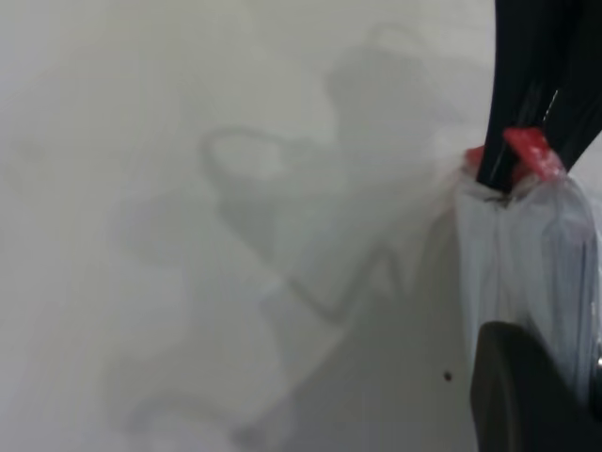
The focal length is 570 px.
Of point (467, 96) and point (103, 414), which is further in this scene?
point (467, 96)

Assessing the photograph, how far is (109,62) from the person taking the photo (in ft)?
1.118

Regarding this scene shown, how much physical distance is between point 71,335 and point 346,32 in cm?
28.3

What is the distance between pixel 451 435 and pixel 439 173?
16.3 cm

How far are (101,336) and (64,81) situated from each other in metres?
0.156

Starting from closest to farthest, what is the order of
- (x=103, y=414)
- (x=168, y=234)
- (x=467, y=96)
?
(x=103, y=414) < (x=168, y=234) < (x=467, y=96)

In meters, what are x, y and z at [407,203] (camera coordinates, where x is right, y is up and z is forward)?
(0.059, 0.017, 0.338)

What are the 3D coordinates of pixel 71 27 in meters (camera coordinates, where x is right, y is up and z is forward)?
(-0.141, 0.123, 0.349)

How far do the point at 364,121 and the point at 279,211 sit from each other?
0.323 ft

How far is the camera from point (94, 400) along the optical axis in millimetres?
234

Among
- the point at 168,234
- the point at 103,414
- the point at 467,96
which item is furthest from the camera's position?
the point at 467,96

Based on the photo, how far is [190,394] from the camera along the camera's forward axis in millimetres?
242

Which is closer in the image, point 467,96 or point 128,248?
point 128,248

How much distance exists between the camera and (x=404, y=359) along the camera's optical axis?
275 mm

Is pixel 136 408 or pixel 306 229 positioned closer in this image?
pixel 136 408

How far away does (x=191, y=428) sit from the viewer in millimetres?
233

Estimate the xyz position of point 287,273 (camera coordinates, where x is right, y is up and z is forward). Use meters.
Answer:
(-0.010, -0.021, 0.290)

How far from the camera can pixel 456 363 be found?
279mm

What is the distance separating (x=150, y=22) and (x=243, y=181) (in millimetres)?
136

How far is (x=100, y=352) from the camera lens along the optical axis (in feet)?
0.804

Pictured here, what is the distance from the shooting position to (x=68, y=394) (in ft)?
0.764

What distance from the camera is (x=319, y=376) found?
260 mm

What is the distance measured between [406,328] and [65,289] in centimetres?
16.0
